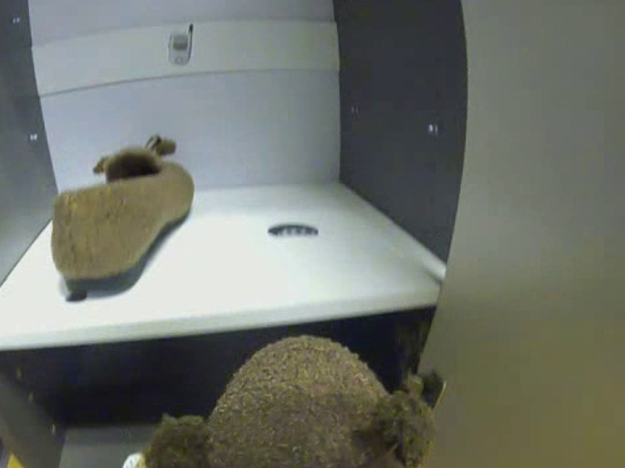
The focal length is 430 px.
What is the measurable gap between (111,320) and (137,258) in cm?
6.3

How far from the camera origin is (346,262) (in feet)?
1.085

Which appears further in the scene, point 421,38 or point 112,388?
point 112,388

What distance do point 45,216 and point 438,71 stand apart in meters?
0.403

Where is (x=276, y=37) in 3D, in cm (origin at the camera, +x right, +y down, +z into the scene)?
(-2.6, -25.5, 43.8)

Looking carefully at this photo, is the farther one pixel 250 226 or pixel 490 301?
pixel 250 226

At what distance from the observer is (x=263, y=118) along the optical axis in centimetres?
47.7

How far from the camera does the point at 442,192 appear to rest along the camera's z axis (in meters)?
0.316

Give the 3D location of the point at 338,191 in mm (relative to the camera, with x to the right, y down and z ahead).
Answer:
(31, -57, 495)

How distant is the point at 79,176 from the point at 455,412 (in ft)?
1.549

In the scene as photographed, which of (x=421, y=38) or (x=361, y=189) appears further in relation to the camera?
(x=361, y=189)

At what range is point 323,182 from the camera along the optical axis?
1.737 feet

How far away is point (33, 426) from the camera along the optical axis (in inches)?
10.42

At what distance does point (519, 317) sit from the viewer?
0.742ft

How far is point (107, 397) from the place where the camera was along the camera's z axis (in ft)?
1.268

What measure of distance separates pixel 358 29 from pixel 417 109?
0.481ft

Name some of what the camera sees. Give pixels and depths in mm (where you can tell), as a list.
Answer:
- cabinet door (612, 249)
- fuzzy brown slipper (300, 460)
- white shelf (217, 283): 293 mm

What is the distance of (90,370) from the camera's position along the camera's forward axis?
423mm
